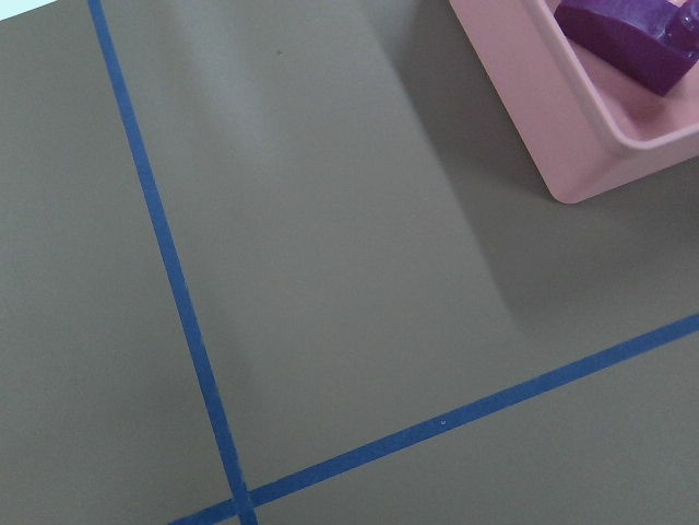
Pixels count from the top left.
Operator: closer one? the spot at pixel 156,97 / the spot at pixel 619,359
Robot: the spot at pixel 619,359
